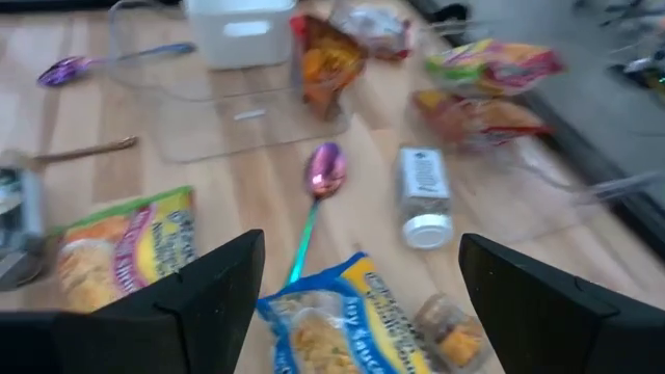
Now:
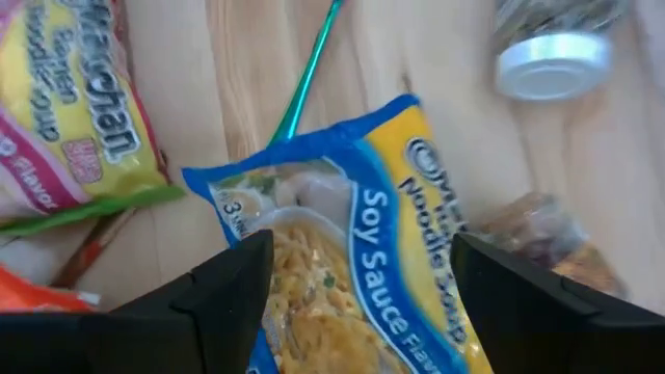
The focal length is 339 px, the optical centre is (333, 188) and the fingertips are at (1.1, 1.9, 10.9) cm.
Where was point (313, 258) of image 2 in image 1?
[325, 337]
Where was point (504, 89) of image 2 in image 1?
[409, 244]
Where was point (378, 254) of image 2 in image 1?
[359, 330]
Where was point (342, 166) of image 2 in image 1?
[332, 288]
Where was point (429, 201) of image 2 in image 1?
[380, 301]
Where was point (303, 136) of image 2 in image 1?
[306, 278]
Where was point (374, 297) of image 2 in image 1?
[361, 356]
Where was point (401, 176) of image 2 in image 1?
[363, 291]
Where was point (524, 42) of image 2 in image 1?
[411, 219]
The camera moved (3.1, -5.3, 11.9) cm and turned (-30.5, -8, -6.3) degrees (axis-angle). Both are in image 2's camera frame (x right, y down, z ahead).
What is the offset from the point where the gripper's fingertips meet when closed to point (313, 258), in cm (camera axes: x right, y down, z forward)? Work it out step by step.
In image 1: (325, 337)
Lens distortion: small
With the camera's turn undone = (325, 337) rotated by (30.5, 8, 6.3) degrees = (367, 149)
Disparity in y = 149 - 258 = -109 px
Pixels from centre = 149 - 188 = -39 px
Depth = (focal length * move down - pixels from centre * move ahead) / disparity = (339 * (-5.3) - (-39) * 11.9) / (-109) = (-1796.7 - (-464.1)) / (-109) = -1332.6 / (-109) = 12.2 cm
Right of the camera = (x - centre x) * depth / focal length = (313 - 333) * 12.2 / 339 = -0.7 cm
Down from the camera = (y - centre y) * depth / focal length = (258 - 188) * 12.2 / 339 = 2.5 cm
Offset = (right, down, depth) - fingertips = (-0.7, 2.5, 12.2) - (1.1, 1.9, 10.9) = (-1.8, 0.6, 1.3) cm
Between the fingers? maybe
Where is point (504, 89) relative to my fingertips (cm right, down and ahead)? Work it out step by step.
In image 1: (409, 244)
Lens distortion: small, but the point shifts too little to triangulate reliably
Estimated depth ~ 17.3 cm
Right of the camera = (x - centre x) * depth / focal length = (504 - 333) * 17.3 / 339 = 8.7 cm
Down from the camera = (y - centre y) * depth / focal length = (89 - 188) * 17.3 / 339 = -5.1 cm
Offset = (right, down, depth) - fingertips = (8.7, -5.1, 17.3) - (1.1, 1.9, 10.9) = (7.6, -7.0, 6.4) cm
Between the fingers? no
